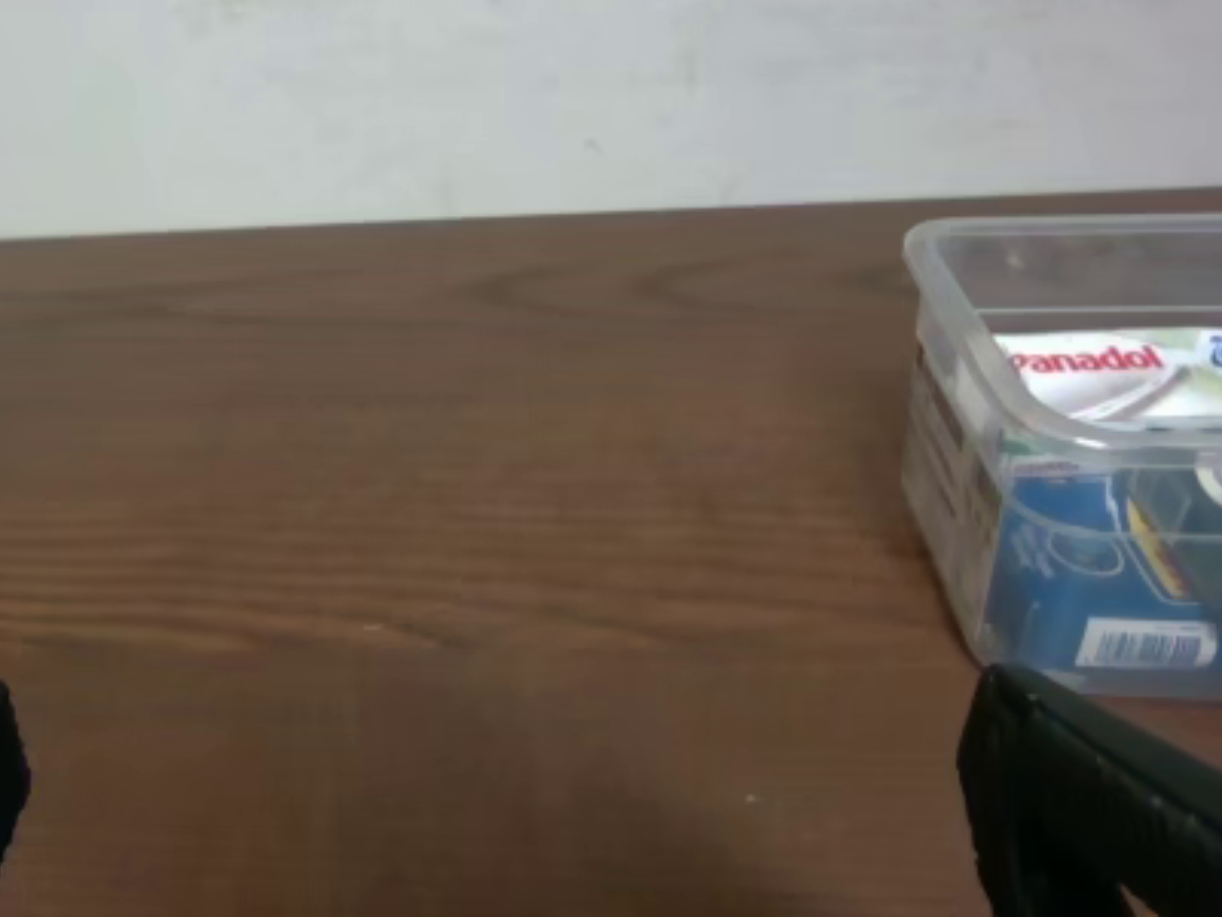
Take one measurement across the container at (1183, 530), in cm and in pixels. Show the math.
Actual size ≈ 15.5 cm
Edge pixels: (1170, 218), (1170, 695)
Size in the image = 695 - 218 = 477 px
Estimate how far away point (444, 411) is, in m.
0.44
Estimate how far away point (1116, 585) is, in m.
0.27
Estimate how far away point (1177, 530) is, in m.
0.26
